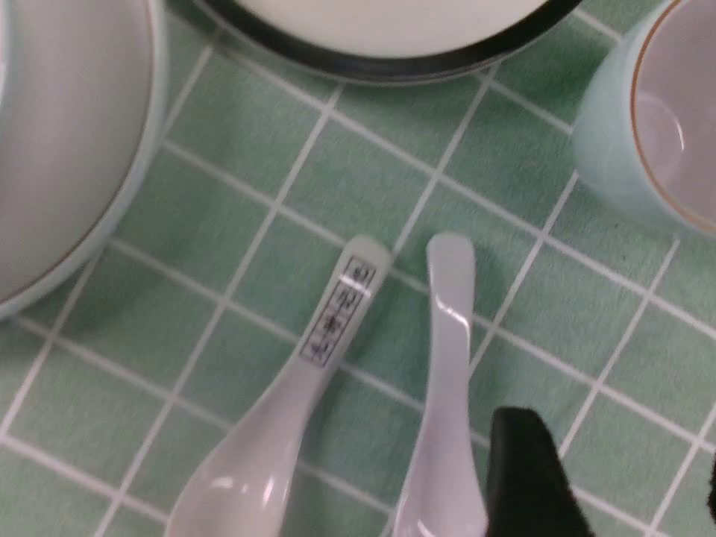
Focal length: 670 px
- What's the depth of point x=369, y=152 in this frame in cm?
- Close to 25.7 cm.
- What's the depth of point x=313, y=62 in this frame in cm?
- Close to 23.2 cm.
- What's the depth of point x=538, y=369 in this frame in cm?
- Close to 26.3 cm.
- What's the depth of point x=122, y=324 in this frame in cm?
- Close to 25.4 cm.
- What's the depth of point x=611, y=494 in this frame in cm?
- Close to 26.6 cm.
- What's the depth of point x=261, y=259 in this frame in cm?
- Close to 25.6 cm.
